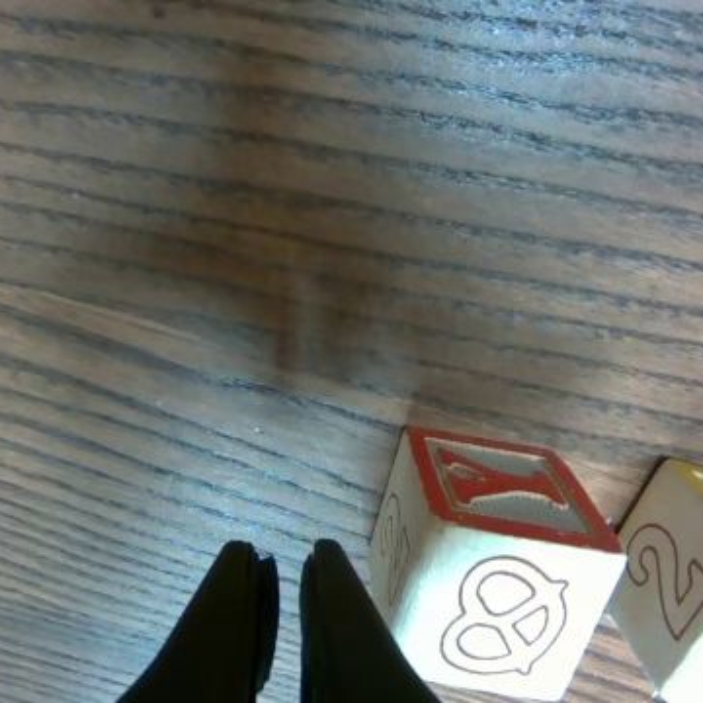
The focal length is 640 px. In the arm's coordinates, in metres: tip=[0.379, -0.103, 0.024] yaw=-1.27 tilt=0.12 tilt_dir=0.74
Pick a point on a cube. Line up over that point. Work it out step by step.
Cube: pixel (495, 563)
Going straight down, the gripper lands at: (269, 471)
Gap right in the picture ≈ 0.034 m
Gap up in the picture ≈ 0.003 m
Picture right, in the arm's axes = (cos(yaw), sin(yaw)) = (cos(-1.27), sin(-1.27)) = (0.296, -0.955)
Picture up, in the arm's axes = (-sin(yaw), cos(yaw)) = (0.955, 0.296)
Move = gap right * picture right + gap up * picture up = 0.034 * (0.296, -0.955) + 0.003 * (0.955, 0.296) = (0.013, -0.032) m
Goal = tip + move = (0.379, -0.103) + (0.013, -0.032) = (0.392, -0.135) m
Distance to move = sqrt(0.013^2 + (-0.032)^2) = 0.035 m
Already lined up (within 0.02 m)? 0.035 >= 0.02, so no
